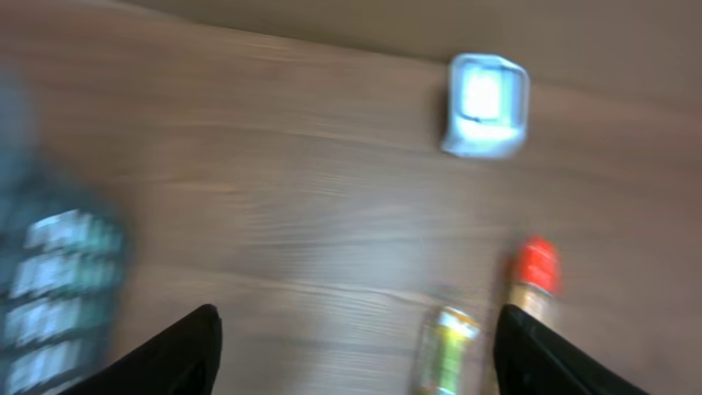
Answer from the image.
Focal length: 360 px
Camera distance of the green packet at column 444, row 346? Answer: 0.426 m
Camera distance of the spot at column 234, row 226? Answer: 0.483 m
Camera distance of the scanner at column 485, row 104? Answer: 0.499 m
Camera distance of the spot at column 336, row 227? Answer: 0.500 m
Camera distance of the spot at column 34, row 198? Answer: 0.399 m
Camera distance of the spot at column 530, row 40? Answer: 0.534 m
